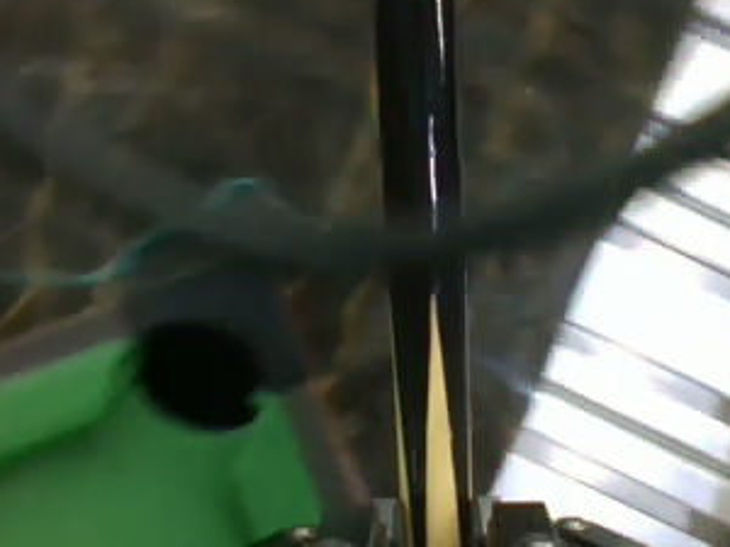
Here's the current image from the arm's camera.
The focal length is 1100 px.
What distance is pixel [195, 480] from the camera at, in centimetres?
Around 31.1 cm.
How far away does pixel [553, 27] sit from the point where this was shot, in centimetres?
Around 36.6 cm.
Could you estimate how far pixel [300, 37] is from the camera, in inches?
Around 14.3 in.
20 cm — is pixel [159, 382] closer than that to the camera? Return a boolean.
False
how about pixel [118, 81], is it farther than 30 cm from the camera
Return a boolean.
True
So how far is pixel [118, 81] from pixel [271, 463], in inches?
Around 5.5 in.
